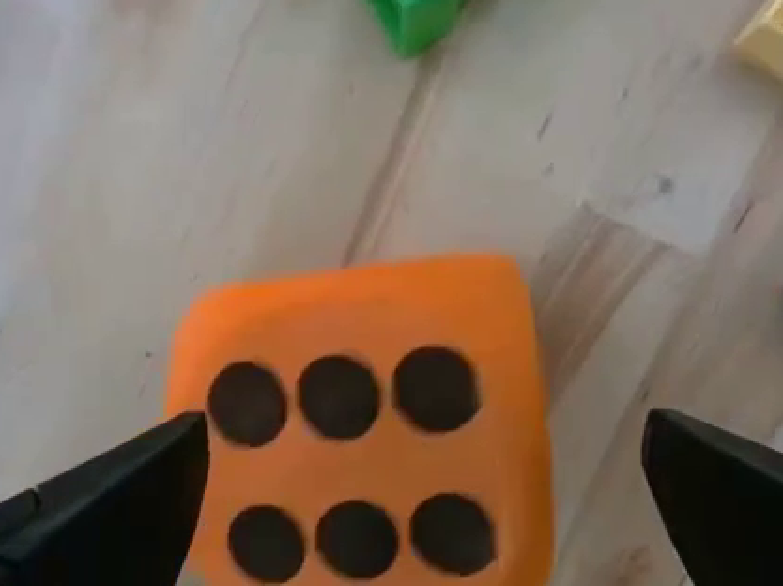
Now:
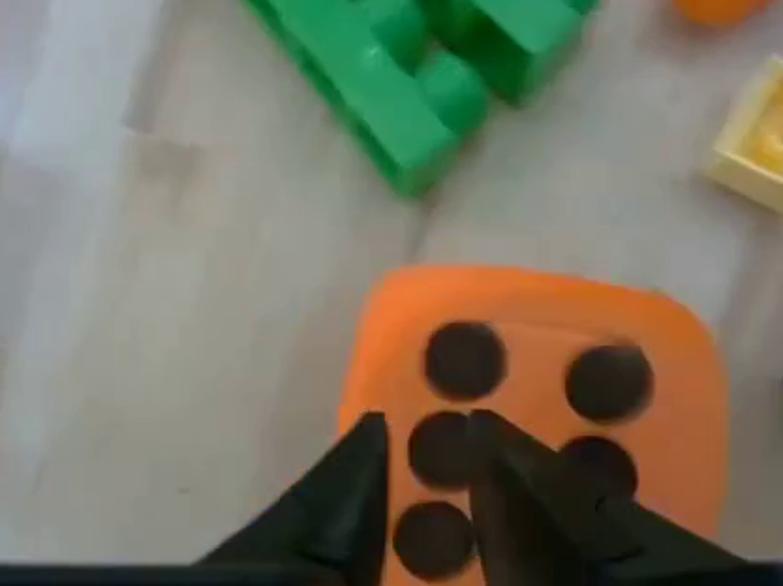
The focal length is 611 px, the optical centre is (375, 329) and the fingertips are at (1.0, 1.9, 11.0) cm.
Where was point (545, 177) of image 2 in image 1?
[560, 43]
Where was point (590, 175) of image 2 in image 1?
[610, 43]
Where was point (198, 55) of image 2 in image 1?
out of view
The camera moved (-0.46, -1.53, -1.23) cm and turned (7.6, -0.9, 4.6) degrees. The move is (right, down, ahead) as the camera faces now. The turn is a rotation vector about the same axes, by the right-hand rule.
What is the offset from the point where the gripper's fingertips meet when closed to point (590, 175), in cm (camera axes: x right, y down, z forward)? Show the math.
Match in image 1: (610, 43)
Lens distortion: small
Without the rotation = (610, 43) rotated by (-7.6, 0.9, -4.6) degrees = (589, 118)
Parallax in y = 118 - 175 = -57 px
Pixels from centre = 118 - 329 = -211 px
Depth = (focal length · move down - pixels from centre · move ahead) / parallax = (611 · (-1.53) - (-211) · (-1.23)) / (-57) = (-934.83 - 259.53) / (-57) = -1194.36 / (-57) = 21.0 cm
Right of the camera = (x - centre x) · depth / focal length = (590 - 375) · 21.0 / 611 = 7.4 cm
Down from the camera = (y - centre y) · depth / focal length = (175 - 329) · 21.0 / 611 = -5.3 cm
From the fingertips = (right, down, depth) - fingertips = (7.4, -5.3, 21.0) - (1.0, 1.9, 11.0) = (6.4, -7.2, 10.0) cm
Between the fingers? no
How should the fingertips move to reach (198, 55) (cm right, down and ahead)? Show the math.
Match in image 1: out of view, so can't triangulate
Depth by eye ≈ 22.4 cm
Right of the camera = (x - centre x) · depth / focal length = (198 - 375) · 22.4 / 611 = -6.5 cm
Down from the camera = (y - centre y) · depth / focal length = (55 - 329) · 22.4 / 611 = -10.0 cm
From the fingertips = (right, down, depth) - fingertips = (-6.5, -10.0, 22.4) - (1.0, 1.9, 11.0) = (-7.5, -11.9, 11.4) cm
Between the fingers? no
